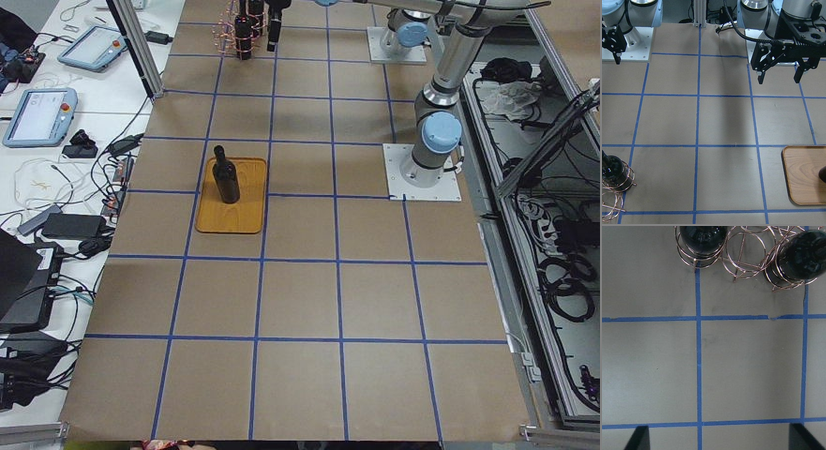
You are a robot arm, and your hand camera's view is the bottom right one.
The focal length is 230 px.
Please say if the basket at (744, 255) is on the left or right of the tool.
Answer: right
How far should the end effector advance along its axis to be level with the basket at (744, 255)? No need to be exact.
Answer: 14 inches
